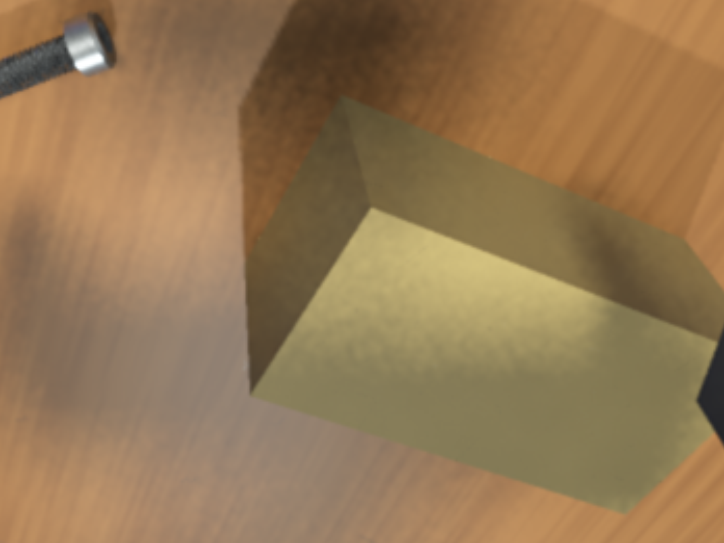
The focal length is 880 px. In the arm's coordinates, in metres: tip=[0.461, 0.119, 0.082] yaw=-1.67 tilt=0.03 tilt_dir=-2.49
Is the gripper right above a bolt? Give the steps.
Bolt: at (34, 65)
Spot straight below the gripper: (276, 85)
Gap right in the picture ≈ -0.050 m
Gap up in the picture ≈ 0.010 m
Picture right, in the arm's axes = (cos(yaw), sin(yaw)) = (cos(-1.67), sin(-1.67)) = (-0.099, -0.995)
Picture up, in the arm's axes = (-sin(yaw), cos(yaw)) = (0.995, -0.099)
Move = gap right × picture right + gap up × picture up = -0.050 × (-0.099, -0.995) + 0.010 × (0.995, -0.099) = (0.015, 0.049) m
Target = tip + move = (0.461, 0.119) + (0.015, 0.049) = (0.476, 0.168) m
Length of the move = √(0.015² + 0.049²) = 0.051 m
Lined up (within 0.02 m)? 0.051 ≥ 0.02, so no
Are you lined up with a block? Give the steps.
Block: at (479, 315)
Spot straight below the gripper: (276, 85)
Gap right in the picture ≈ 0.037 m
Gap up in the picture ≈ -0.027 m
Picture right, in the arm's axes = (cos(yaw), sin(yaw)) = (cos(-1.67), sin(-1.67)) = (-0.099, -0.995)
Picture up, in the arm's axes = (-sin(yaw), cos(yaw)) = (0.995, -0.099)
Move = gap right × picture right + gap up × picture up = 0.037 × (-0.099, -0.995) + (-0.027) × (0.995, -0.099) = (-0.031, -0.034) m
Target = tip + move = (0.461, 0.119) + (-0.031, -0.034) = (0.430, 0.085) m
Length of the move = √((-0.031)² + (-0.034)²) = 0.046 m
Lined up (within 0.02 m)? 0.046 ≥ 0.02, so no
